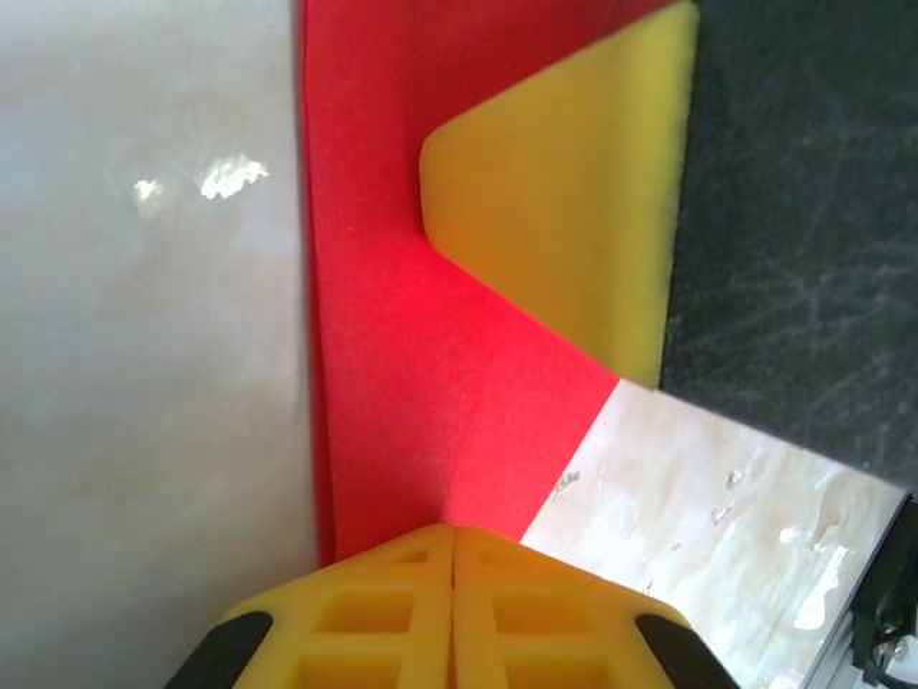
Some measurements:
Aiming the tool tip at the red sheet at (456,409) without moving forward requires zero centimetres right and two centimetres up.
